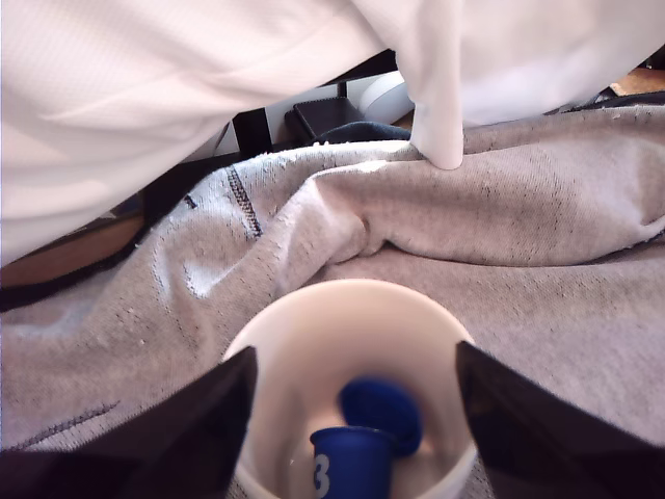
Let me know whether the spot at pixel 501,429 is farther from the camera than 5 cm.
yes
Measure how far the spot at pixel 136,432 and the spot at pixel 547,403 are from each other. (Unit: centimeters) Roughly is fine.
8 cm or so.
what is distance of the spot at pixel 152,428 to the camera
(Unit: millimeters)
Roughly 87 mm from the viewpoint.
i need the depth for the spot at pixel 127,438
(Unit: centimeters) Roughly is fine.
8 cm or so.
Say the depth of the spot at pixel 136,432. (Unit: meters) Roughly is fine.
Somewhere near 0.09 m.
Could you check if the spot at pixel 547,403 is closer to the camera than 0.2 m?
yes
